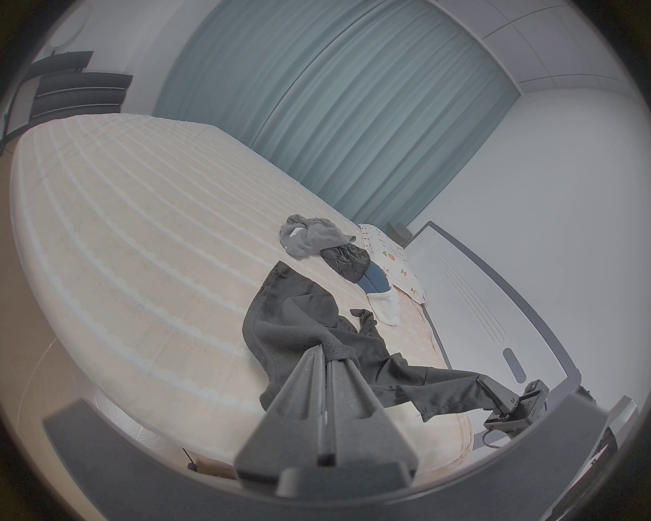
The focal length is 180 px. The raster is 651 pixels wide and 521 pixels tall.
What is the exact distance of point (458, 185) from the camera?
4.224ft

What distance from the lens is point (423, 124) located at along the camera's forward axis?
1212mm

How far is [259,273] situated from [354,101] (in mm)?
1653

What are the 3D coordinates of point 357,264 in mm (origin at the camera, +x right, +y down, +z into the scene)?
(119, 17, 636)

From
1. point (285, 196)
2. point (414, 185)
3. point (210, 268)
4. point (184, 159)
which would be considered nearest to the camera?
point (210, 268)

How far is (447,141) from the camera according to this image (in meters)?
1.261

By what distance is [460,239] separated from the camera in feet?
3.279

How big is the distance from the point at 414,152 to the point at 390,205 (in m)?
0.563

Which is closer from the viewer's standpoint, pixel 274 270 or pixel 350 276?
pixel 274 270

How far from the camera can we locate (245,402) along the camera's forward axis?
7.54 inches

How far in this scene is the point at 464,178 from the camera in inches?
49.62

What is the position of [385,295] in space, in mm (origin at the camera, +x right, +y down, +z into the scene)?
(206, 119, 575)

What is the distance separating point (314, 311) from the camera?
1.240 feet

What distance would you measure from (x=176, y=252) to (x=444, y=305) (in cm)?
111.9

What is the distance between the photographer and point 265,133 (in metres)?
1.356

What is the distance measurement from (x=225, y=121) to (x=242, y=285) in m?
1.878

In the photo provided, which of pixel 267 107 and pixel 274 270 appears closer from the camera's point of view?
pixel 274 270

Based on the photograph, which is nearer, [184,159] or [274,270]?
[274,270]

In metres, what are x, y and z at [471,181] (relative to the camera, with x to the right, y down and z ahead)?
(1.252, -0.669, 1.150)

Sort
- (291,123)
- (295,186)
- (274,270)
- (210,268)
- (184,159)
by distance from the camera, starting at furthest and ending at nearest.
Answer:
(291,123), (295,186), (184,159), (274,270), (210,268)

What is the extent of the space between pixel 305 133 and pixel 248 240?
1.408 metres

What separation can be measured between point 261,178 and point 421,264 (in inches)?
46.35

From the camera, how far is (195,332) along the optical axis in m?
0.217
